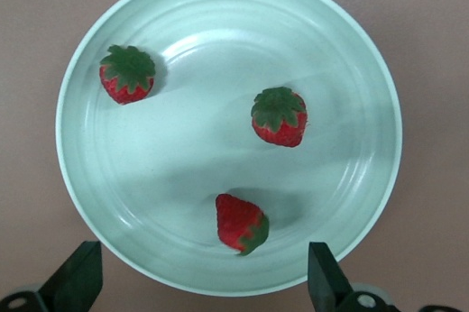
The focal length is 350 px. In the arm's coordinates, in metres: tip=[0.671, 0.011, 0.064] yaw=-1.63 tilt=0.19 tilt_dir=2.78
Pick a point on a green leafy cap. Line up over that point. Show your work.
Green leafy cap: at (276, 105)
Where the gripper would land: (217, 186)
Gap right in the image ≈ 0.036 m
Gap up in the image ≈ 0.058 m
Image right, in the arm's axes = (cos(yaw), sin(yaw)) = (cos(-1.63), sin(-1.63)) = (-0.059, -0.998)
Image up, in the arm's axes = (-sin(yaw), cos(yaw)) = (0.998, -0.059)
Move = gap right × image right + gap up × image up = 0.036 × (-0.059, -0.998) + 0.058 × (0.998, -0.059) = (0.056, -0.039) m
Target = tip + move = (0.671, 0.011) + (0.056, -0.039) = (0.727, -0.028) m
Distance to move = √(0.056² + (-0.039)²) = 0.068 m
Already lined up (within 0.02 m)? 0.068 ≥ 0.02, so no
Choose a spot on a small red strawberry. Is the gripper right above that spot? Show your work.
Small red strawberry: at (128, 68)
Where the gripper would land: (217, 186)
Gap right in the image ≈ -0.045 m
Gap up in the image ≈ 0.080 m
Image right, in the arm's axes = (cos(yaw), sin(yaw)) = (cos(-1.63), sin(-1.63)) = (-0.059, -0.998)
Image up, in the arm's axes = (-sin(yaw), cos(yaw)) = (0.998, -0.059)
Move = gap right × image right + gap up × image up = -0.045 × (-0.059, -0.998) + 0.080 × (0.998, -0.059) = (0.082, 0.040) m
Target = tip + move = (0.671, 0.011) + (0.082, 0.040) = (0.753, 0.051) m
Distance to move = √(0.082² + 0.040²) = 0.091 m
Lined up (within 0.02 m)? 0.091 ≥ 0.02, so no
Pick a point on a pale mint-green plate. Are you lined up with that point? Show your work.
Pale mint-green plate: at (228, 32)
Where the gripper would land: (217, 186)
Gap right in the image ≈ 0.008 m
Gap up in the image ≈ 0.098 m
Image right, in the arm's axes = (cos(yaw), sin(yaw)) = (cos(-1.63), sin(-1.63)) = (-0.059, -0.998)
Image up, in the arm's axes = (-sin(yaw), cos(yaw)) = (0.998, -0.059)
Move = gap right × image right + gap up × image up = 0.008 × (-0.059, -0.998) + 0.098 × (0.998, -0.059) = (0.097, -0.014) m
Target = tip + move = (0.671, 0.011) + (0.097, -0.014) = (0.768, -0.003) m
Distance to move = √(0.097² + (-0.014)²) = 0.098 m
Lined up (within 0.02 m)? 0.098 ≥ 0.02, so no
